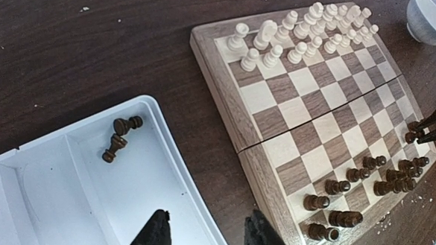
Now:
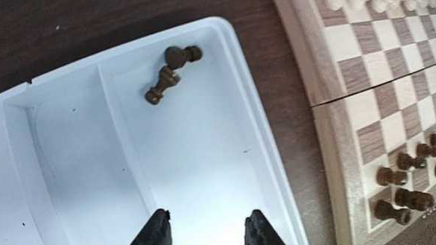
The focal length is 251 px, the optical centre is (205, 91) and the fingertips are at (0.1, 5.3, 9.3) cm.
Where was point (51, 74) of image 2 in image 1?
[33, 142]
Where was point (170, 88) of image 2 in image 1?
[120, 150]
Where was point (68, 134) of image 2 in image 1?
[48, 187]
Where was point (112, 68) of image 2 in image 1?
[77, 137]
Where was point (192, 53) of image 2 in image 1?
[134, 122]
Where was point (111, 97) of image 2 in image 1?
[77, 159]
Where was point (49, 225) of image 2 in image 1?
out of view
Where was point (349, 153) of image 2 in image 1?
[271, 187]
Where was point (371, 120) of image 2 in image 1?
[291, 157]
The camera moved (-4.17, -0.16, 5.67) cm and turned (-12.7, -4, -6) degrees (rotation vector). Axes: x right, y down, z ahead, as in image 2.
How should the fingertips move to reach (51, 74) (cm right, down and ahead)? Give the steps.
Match in image 1: (33, 142)
Lens distortion: too large to triangulate
Depth by eye ≈ 13.8 cm
Right of the camera ≈ -9.7 cm
Down from the camera ≈ -1.1 cm
From the fingertips = (right, down, depth) − fingertips = (-9.7, -1.1, 13.8) − (0.1, 5.3, 9.3) = (-9.8, -6.4, 4.5) cm
If I closed now, would that point be between the fingertips? no
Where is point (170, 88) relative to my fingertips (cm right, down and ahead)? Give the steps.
Match in image 1: (120, 150)
Lens distortion: too large to triangulate
Depth by eye ≈ 18.3 cm
Right of the camera = (x − centre x) × depth / focal length = (170 − 205) × 18.3 / 251 = -2.6 cm
Down from the camera = (y − centre y) × depth / focal length = (88 − 91) × 18.3 / 251 = -0.2 cm
From the fingertips = (right, down, depth) − fingertips = (-2.6, -0.2, 18.3) − (0.1, 5.3, 9.3) = (-2.7, -5.5, 9.0) cm
If I closed now, would that point be between the fingertips? no
